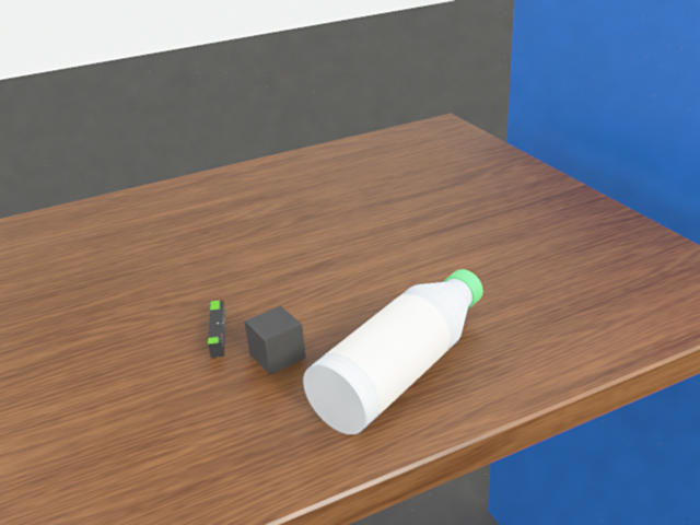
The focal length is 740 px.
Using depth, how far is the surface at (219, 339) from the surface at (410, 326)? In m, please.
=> 0.158
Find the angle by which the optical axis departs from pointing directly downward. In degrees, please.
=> 59
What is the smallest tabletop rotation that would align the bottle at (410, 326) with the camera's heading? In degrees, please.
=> 41
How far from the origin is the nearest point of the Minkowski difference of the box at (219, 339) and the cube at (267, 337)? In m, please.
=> 0.020
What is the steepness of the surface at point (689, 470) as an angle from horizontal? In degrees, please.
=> 90
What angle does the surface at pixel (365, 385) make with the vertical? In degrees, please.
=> 38
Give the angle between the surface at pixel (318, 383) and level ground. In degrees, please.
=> 90
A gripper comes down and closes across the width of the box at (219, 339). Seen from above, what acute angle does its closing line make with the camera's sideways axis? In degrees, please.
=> 5
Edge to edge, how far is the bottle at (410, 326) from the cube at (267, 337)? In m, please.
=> 0.044
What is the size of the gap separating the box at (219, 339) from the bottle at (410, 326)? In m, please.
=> 0.098
